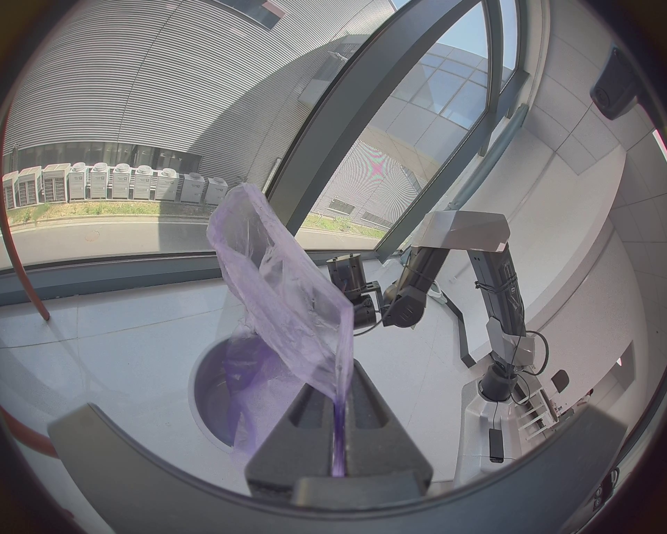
Prompt: The surface at (x=483, y=180) or the surface at (x=274, y=169), farther from camera?
Response: the surface at (x=483, y=180)

Prompt: Would the surface at (x=201, y=227) be more than 10 inches from the camera in this shot?
Response: yes

Prompt: The surface at (x=214, y=151) — depth (inches)? A rough figure will do. Say it as you would aloud.
Response: fifteen inches

Prompt: How far into the scene is the surface at (x=471, y=326), counting from the camera (inches)? A rough figure will do. Say it as you would aloud.
Response: seventy-one inches

Prompt: Not the pixel distance, the real one: how far is the surface at (x=471, y=326) from the surface at (x=274, y=169) (inches)? A rough figure will do. Say it as you would aloud.
Response: ninety-seven inches

Prompt: Which lies at the greater depth: the surface at (x=202, y=297) or the surface at (x=427, y=195)?
Response: the surface at (x=427, y=195)

Prompt: What is the direct line distance between the surface at (x=201, y=227) and the surface at (x=214, y=151) (inches)? A rough figure will do. Say it as you would aloud.
Response: ten inches

